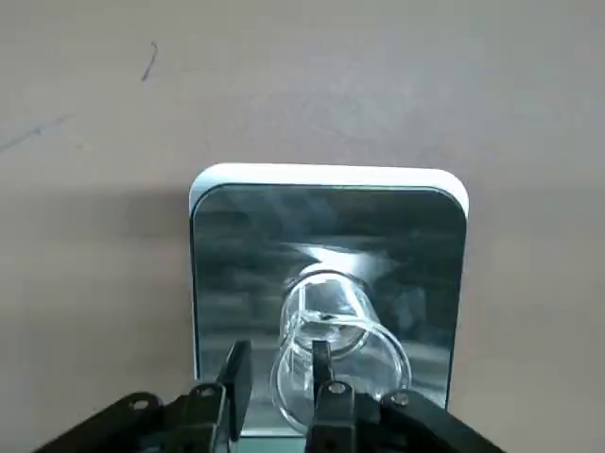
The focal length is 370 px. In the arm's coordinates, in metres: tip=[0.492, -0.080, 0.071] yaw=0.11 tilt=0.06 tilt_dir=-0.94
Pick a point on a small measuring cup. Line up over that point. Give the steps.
Small measuring cup: pixel (332, 330)
Where the gripper would land: (284, 347)
Offset right in the picture ≈ 0.022 m
Offset up in the picture ≈ 0.006 m
Picture right, in the arm's axes = (cos(yaw), sin(yaw)) = (cos(0.11), sin(0.11)) = (0.994, 0.110)
Picture up, in the arm's axes = (-sin(yaw), cos(yaw)) = (-0.110, 0.994)
Move = offset right * picture right + offset up * picture up = 0.022 * (0.994, 0.110) + 0.006 * (-0.110, 0.994) = (0.021, 0.008) m
New position = tip + move = (0.492, -0.080) + (0.021, 0.008) = (0.513, -0.072) m
Length of the move = sqrt(0.021^2 + 0.008^2) = 0.022 m
Lined up before moving (within 0.02 m)? 0.022 >= 0.02, so no
